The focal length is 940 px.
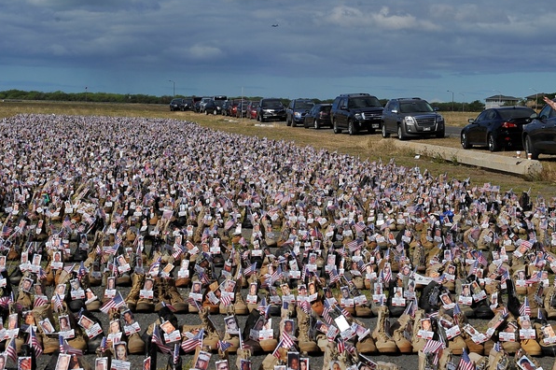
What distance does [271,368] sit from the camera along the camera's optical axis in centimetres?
586

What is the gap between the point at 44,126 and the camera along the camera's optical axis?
1429 inches

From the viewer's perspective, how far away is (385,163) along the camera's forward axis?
24296mm

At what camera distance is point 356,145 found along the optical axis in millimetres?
31968

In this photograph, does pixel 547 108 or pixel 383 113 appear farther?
pixel 383 113

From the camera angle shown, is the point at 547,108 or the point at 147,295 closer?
the point at 147,295

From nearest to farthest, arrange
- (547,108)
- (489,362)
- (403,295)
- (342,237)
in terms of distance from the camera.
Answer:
(489,362) < (403,295) < (342,237) < (547,108)

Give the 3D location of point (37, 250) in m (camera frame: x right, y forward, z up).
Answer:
(-2.29, 8.94, -0.63)

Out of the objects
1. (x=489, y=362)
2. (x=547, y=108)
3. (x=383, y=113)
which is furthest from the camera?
(x=383, y=113)

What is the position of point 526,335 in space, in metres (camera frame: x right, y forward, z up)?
(1.78, 6.83, -1.08)

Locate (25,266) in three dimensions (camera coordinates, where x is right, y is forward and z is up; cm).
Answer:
(-221, 821, -72)

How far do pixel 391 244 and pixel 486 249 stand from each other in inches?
53.8

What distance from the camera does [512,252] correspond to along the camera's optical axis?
33.8ft

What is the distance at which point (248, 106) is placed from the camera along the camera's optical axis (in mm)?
66422

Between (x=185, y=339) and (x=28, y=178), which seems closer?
(x=185, y=339)

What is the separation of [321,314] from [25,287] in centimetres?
235

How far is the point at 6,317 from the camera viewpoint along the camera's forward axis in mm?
6630

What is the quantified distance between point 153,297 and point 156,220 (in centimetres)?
401

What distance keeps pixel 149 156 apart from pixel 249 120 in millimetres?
41077

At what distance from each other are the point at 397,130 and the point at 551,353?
2853 cm

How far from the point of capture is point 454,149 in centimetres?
2488

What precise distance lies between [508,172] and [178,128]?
1891cm

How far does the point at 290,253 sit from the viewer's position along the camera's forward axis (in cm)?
895
